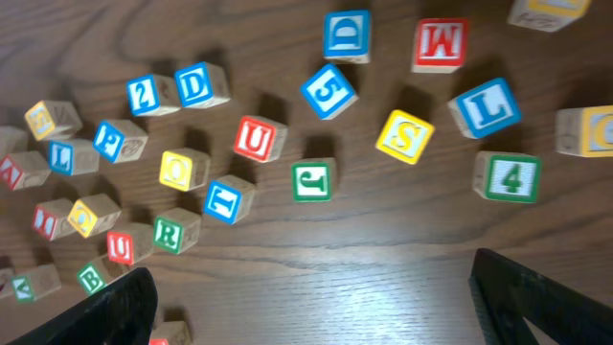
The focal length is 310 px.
Find the depth of pixel [571, 145]. Report lengths in millimetres.
Answer: 199 mm.
Under 320 mm from the camera, pixel [520, 13]? Reply YES or NO.
Answer: YES.
If I'm looking through this camera, how far away is pixel [56, 22] (millimetres)?
Answer: It's 319 mm away.
I want to know how far pixel [299, 267] is from the camera. Report lengths in millimetres.
Answer: It's about 285 mm away.
So how far away from us is pixel [367, 270] in this picture (millimetres)?
Answer: Close to 268 mm.
How far back from the lens is pixel [465, 267] (millimetres)?
Answer: Close to 245 mm.
What distance separates pixel [442, 144] from the camera (millimetres)?
Answer: Roughly 237 mm from the viewpoint.
